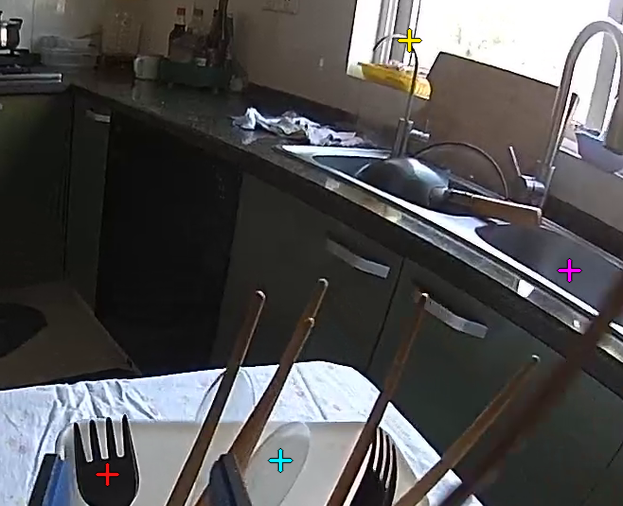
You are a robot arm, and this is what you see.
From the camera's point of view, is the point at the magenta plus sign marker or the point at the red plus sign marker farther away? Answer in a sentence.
Between the point at the magenta plus sign marker and the point at the red plus sign marker, the one that lies farther from the camera is the point at the magenta plus sign marker.

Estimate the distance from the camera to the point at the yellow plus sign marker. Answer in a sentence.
The scene depth at the point at the yellow plus sign marker is 160.0 centimetres.

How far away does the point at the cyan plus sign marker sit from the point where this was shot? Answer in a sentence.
The range from the camera to the point at the cyan plus sign marker is 23.7 centimetres.

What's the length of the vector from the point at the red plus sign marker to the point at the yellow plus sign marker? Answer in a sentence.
As the crow flies, the point at the red plus sign marker to the point at the yellow plus sign marker is 160.3 centimetres.

